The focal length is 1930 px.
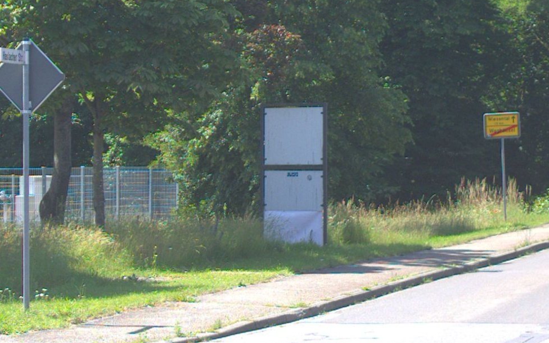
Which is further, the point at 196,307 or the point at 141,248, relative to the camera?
the point at 141,248

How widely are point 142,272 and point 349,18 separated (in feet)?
74.7

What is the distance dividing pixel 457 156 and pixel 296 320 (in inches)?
2122

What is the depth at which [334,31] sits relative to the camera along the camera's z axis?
159 ft

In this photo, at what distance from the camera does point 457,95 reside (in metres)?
74.1

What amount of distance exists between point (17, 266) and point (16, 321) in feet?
16.3

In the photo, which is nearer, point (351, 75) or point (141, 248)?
point (141, 248)

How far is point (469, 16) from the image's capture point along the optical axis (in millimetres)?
70735

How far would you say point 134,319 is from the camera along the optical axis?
784 inches

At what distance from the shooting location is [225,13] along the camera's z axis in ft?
96.5

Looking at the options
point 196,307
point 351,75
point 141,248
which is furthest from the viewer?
point 351,75

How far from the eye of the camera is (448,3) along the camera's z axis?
70.6m

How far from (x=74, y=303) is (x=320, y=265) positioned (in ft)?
26.9

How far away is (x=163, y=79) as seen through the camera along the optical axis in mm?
28931

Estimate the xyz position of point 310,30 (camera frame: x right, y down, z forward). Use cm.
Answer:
(90, -349, 4827)

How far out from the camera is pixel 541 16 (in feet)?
259

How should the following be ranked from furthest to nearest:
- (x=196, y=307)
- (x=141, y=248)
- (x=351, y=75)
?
(x=351, y=75), (x=141, y=248), (x=196, y=307)

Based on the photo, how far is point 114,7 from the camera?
96.1 feet

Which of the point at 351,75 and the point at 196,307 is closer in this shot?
the point at 196,307

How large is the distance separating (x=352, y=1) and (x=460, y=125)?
82.2 feet

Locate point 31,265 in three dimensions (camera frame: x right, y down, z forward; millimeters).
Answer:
(-3121, 1201, 24623)

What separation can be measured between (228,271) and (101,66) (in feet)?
16.4

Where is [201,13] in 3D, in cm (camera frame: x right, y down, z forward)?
(-110, -236, 2889)
